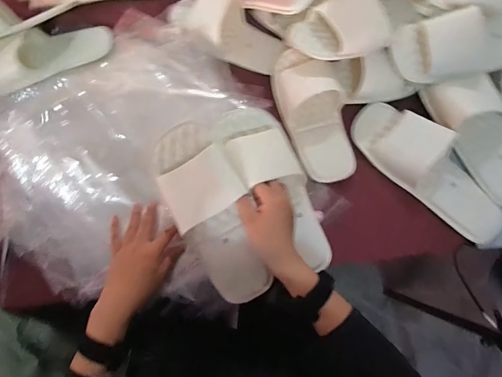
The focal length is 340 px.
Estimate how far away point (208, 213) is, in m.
0.459
